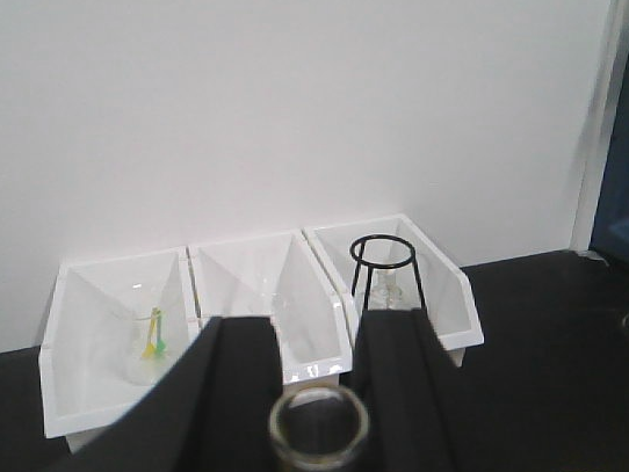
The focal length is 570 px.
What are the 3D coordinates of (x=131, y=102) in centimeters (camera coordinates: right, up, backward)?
(-21.4, 15.7, -66.8)

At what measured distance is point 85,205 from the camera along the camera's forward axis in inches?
27.87

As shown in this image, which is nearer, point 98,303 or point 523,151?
point 98,303

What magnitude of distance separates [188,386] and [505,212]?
0.882 m

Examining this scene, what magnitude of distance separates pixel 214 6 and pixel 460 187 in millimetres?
440

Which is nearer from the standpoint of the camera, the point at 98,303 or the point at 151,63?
the point at 151,63

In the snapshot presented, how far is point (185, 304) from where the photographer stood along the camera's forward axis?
0.650 metres

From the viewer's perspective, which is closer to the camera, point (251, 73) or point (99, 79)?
point (99, 79)

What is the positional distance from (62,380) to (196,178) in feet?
0.927

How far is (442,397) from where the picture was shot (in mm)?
90

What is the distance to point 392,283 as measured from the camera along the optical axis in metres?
0.740

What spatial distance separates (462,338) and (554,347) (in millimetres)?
165

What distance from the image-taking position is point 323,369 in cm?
62.5

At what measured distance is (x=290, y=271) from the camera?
2.613ft

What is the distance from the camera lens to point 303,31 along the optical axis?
2.260ft

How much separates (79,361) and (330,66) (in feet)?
1.518

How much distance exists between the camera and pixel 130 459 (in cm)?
7.3

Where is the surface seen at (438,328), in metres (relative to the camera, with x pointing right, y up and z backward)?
(0.159, -0.119, -0.743)

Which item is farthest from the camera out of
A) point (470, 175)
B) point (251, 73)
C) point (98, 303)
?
point (470, 175)

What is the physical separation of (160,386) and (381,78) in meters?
0.703

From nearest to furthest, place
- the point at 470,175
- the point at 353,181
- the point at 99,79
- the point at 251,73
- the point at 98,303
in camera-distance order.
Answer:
the point at 99,79, the point at 251,73, the point at 98,303, the point at 353,181, the point at 470,175

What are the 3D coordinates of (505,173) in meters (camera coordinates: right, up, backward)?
(0.292, 0.096, -0.874)

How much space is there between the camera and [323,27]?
0.693 meters
